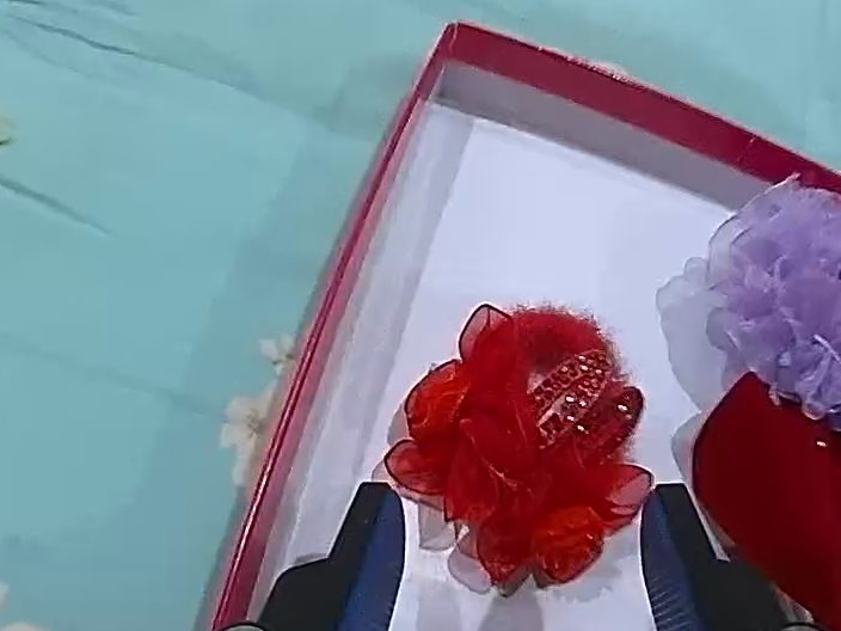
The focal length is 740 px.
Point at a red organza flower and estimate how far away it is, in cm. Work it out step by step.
Pixel: (519, 428)
Edges: (450, 361), (621, 527)
Size in pixels = sqrt((621 - 450)**2 + (527 - 361)**2) = 238 px
Real size ~ 5.0 cm
Distance from the camera = focal length * real size / size in pixels = 740 * 5.0 / 238 = 15.5 cm
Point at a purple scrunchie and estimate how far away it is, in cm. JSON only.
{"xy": [824, 304], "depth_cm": 18.8}
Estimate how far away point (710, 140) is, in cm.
21.6
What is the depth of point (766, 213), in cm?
19.2
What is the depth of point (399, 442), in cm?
15.9
